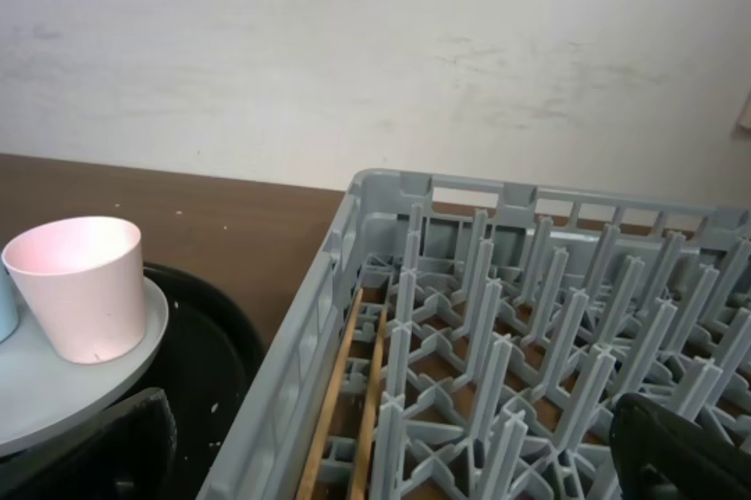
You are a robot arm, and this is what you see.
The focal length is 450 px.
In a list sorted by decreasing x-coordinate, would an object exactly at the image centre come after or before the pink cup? before
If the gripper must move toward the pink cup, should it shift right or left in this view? left
